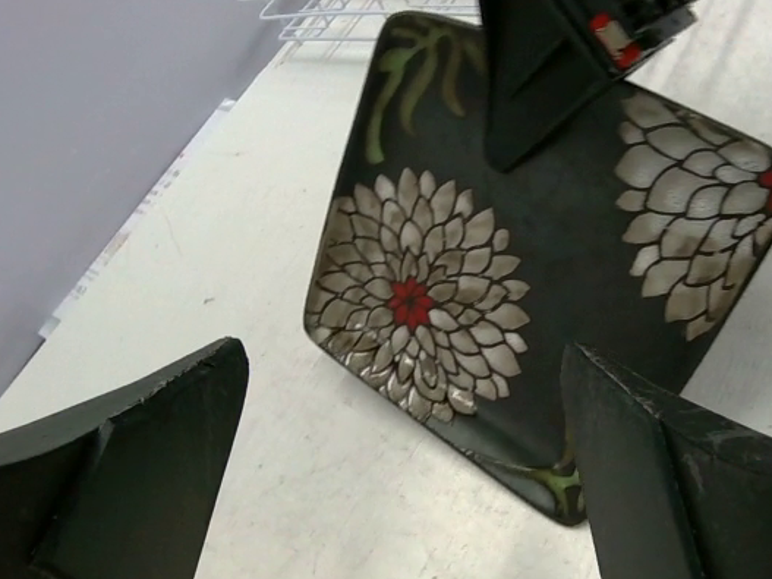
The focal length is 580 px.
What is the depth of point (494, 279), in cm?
28.0
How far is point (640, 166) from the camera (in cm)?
23.0
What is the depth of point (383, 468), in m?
0.328
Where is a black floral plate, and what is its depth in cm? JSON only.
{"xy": [618, 244], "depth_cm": 24.4}
